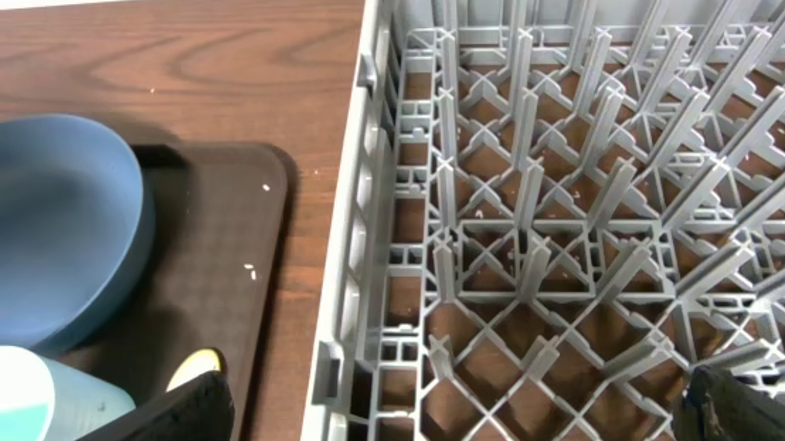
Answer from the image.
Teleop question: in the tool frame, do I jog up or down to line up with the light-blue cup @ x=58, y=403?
down
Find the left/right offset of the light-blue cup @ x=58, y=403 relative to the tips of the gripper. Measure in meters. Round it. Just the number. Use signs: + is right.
-0.20
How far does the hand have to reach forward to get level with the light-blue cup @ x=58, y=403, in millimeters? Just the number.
101
